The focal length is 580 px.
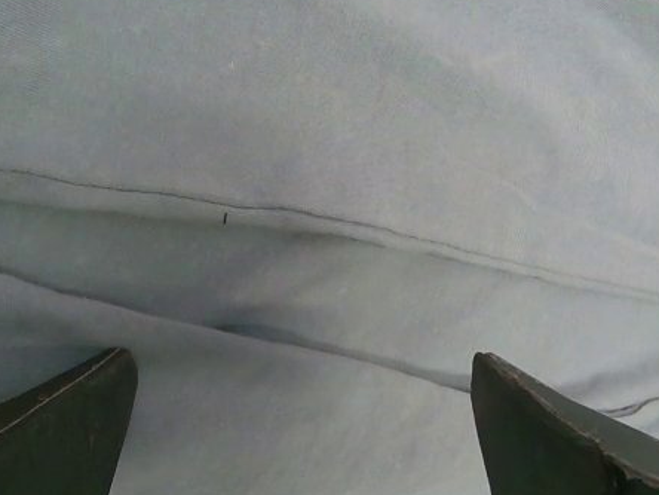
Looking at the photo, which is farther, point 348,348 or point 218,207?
point 348,348

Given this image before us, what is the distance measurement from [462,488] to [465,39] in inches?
6.67

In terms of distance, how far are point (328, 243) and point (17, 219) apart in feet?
0.28

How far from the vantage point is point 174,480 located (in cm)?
17.2

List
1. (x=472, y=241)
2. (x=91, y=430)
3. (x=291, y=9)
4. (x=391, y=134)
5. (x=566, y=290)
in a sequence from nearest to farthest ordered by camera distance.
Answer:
(x=91, y=430), (x=291, y=9), (x=391, y=134), (x=472, y=241), (x=566, y=290)

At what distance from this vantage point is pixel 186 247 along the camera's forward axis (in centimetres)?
16.0

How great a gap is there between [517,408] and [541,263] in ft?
0.41

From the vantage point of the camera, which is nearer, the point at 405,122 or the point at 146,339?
the point at 146,339

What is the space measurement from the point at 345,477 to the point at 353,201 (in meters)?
0.10

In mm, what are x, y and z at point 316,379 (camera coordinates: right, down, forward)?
(-4, 43, 188)

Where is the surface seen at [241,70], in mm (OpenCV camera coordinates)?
(-24, -48, 158)

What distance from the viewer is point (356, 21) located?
0.17 m

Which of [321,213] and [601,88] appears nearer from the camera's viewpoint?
[321,213]

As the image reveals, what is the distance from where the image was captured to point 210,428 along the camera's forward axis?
17.4cm

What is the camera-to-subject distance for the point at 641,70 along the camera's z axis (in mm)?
233

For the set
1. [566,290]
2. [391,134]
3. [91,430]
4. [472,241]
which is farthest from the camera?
[566,290]

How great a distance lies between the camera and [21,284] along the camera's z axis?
14.3cm

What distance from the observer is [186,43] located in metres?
0.15

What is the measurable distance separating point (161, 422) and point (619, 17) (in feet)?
0.72

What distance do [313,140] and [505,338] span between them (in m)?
0.11

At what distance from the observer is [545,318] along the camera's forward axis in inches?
9.22

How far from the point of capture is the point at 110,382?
0.13m

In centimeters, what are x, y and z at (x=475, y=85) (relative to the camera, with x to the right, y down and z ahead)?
(4.9, -5.4, 19.4)
